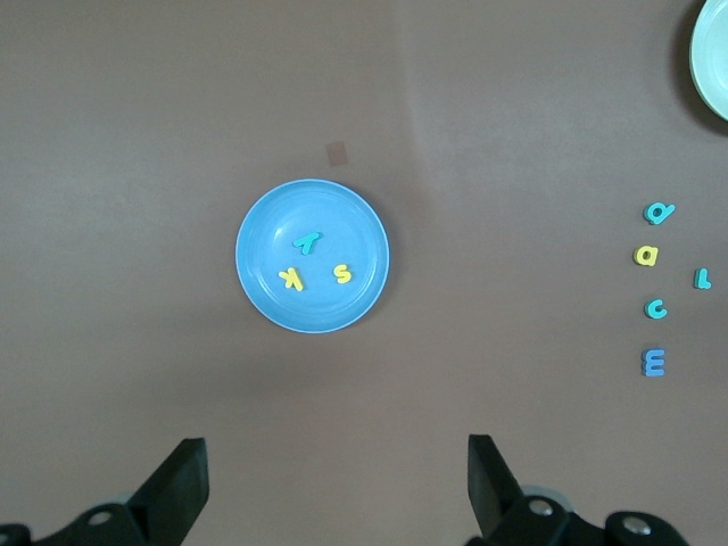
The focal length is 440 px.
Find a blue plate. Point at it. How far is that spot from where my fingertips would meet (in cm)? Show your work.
Where the fingertips would meet: at (339, 444), depth ≈ 16.4 cm
Blue plate: at (265, 297), depth ≈ 58.5 cm
Forward = object depth − fingertip depth = 58.5 − 16.4 = 42.1 cm
Right of the fingertips ≈ -12.5 cm
Down from the fingertips ≈ -3.6 cm
Distance = √(forward² + right² + down²) = √(42.1² + (-12.5)² + (-3.6)²) = 44.1 cm
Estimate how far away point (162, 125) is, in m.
0.575
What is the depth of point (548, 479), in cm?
61.6
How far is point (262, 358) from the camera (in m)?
0.612
